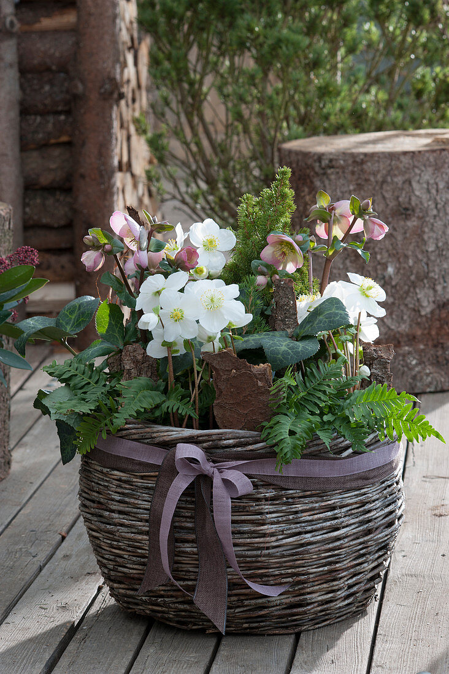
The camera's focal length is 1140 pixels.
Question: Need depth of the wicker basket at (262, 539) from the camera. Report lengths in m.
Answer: 1.44 meters

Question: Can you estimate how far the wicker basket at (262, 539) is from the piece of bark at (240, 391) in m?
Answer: 0.19 meters

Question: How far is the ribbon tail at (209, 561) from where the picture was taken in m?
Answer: 1.45 meters

